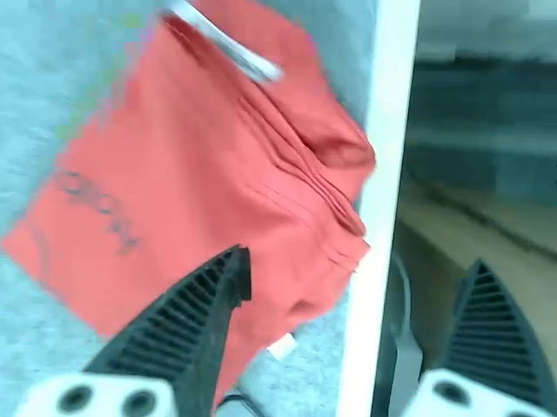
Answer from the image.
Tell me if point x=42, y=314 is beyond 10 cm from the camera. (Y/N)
Y
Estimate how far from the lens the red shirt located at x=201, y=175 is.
20.6 cm
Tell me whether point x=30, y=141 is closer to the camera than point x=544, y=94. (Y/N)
Y
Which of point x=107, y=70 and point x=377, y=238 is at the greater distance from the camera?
point x=377, y=238
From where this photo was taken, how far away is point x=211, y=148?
20.4 cm
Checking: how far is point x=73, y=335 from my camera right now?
22.8 cm
